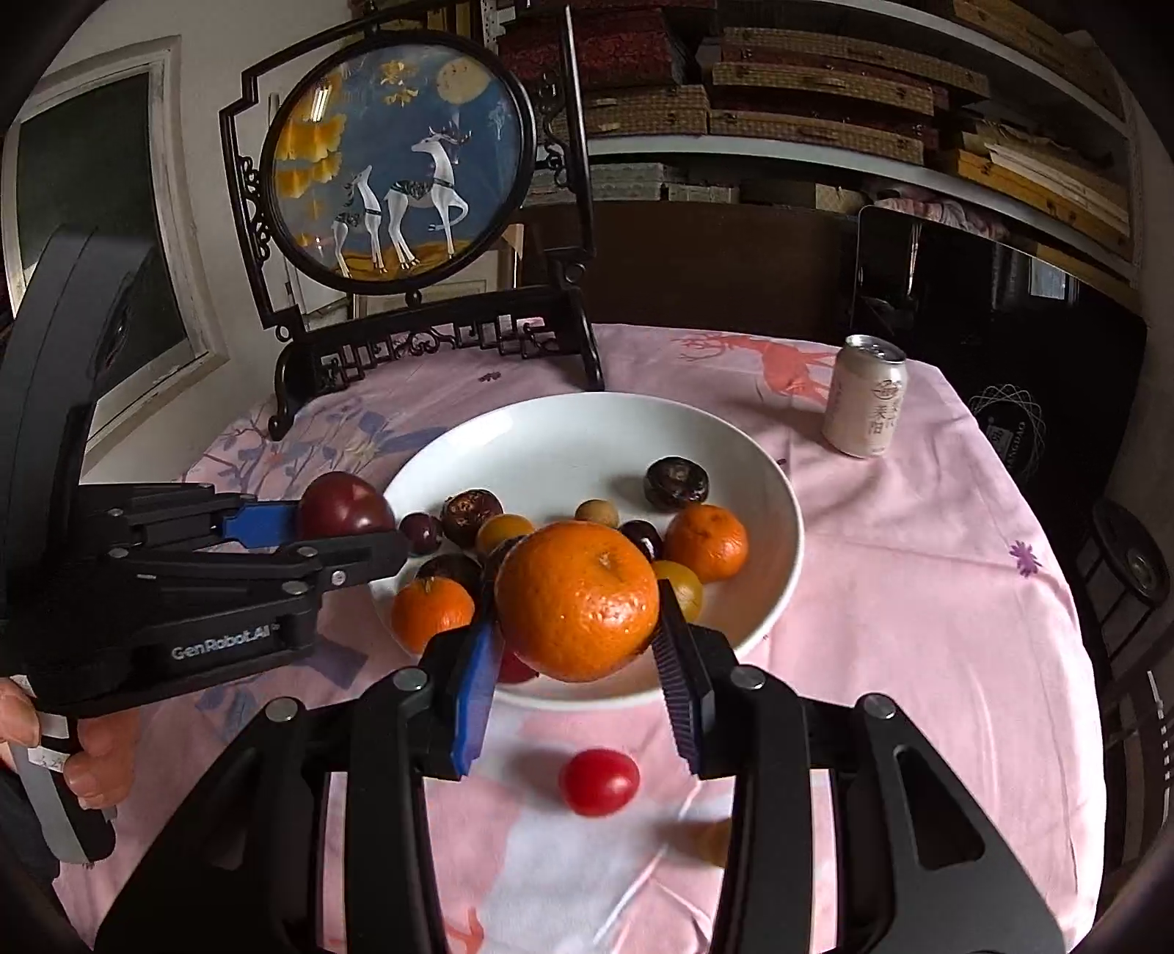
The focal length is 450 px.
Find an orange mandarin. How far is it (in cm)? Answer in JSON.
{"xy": [577, 610], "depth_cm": 9.6}
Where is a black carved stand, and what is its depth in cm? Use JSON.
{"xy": [397, 162], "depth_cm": 35.0}
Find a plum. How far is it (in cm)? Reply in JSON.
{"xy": [345, 505], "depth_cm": 15.0}
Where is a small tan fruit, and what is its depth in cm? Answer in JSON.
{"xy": [712, 841], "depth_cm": 12.5}
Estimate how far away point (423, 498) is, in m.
0.30
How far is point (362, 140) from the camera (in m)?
0.33
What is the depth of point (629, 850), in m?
0.14
